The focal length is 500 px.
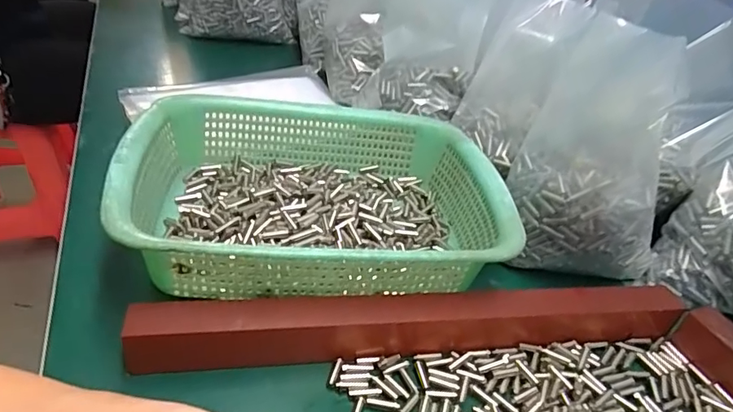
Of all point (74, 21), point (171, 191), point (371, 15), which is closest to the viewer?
point (171, 191)

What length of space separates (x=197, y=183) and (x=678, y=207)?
450mm

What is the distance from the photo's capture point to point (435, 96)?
552 mm

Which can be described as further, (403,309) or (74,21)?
(74,21)

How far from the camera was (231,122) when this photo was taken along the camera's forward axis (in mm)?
480

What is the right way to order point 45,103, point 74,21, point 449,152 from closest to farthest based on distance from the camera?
point 449,152, point 74,21, point 45,103

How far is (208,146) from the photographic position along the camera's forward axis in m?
0.48

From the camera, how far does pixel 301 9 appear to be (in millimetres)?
780

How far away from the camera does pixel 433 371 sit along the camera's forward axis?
0.34 m

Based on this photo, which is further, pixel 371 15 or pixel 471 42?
pixel 371 15

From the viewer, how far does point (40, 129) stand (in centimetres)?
122.7

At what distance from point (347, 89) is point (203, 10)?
308mm

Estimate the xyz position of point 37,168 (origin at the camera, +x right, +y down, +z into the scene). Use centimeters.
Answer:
(-83.7, -9.4, 126.3)

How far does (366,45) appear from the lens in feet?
2.14

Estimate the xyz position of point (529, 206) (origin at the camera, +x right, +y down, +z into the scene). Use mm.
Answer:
(135, 0, 411)

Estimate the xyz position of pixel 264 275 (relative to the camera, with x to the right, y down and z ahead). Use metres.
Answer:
(-0.070, 0.048, 0.341)

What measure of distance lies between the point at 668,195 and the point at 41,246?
156.9 centimetres

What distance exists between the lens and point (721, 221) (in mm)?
408

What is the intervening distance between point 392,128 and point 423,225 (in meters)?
0.11

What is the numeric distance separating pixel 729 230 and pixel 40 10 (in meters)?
1.30

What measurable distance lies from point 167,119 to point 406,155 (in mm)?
234

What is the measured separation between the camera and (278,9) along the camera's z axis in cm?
82.0

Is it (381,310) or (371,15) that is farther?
(371,15)
